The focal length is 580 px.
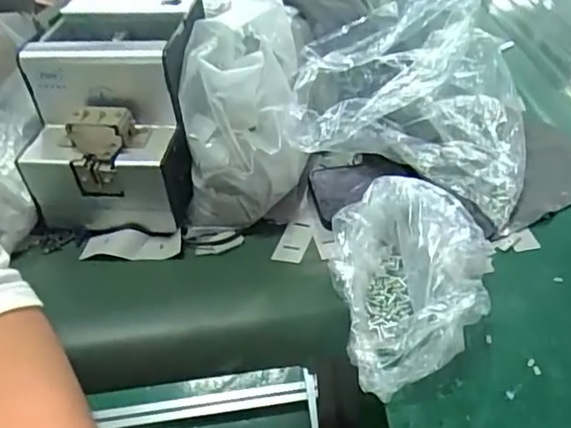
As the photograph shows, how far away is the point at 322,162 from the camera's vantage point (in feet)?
1.86

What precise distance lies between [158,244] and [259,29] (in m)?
0.20

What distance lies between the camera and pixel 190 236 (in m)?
0.51

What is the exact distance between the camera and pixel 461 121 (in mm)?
589

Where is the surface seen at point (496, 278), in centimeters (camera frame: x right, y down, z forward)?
(17.0, 5.2, 46.2)

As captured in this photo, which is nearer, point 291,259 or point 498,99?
point 291,259

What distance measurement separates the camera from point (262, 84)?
1.588 ft

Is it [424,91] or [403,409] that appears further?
[424,91]

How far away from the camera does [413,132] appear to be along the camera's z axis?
544 millimetres

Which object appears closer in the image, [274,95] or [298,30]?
[274,95]

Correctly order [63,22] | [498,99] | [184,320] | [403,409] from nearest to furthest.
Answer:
[403,409]
[184,320]
[63,22]
[498,99]

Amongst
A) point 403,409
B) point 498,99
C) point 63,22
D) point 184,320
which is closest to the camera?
point 403,409

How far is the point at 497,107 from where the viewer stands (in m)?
0.61

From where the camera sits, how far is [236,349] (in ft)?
1.44

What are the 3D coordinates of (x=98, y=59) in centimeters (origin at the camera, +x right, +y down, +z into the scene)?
(-14.8, -12.2, 47.2)

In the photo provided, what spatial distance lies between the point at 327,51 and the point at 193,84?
132mm

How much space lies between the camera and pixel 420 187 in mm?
445

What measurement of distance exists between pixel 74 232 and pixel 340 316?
0.825ft

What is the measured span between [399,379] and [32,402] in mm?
221

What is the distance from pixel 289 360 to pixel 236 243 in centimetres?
11.6

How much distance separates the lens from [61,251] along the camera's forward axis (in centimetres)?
51.2

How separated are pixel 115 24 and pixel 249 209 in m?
0.20

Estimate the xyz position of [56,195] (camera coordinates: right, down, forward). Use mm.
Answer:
(-196, -16, 510)
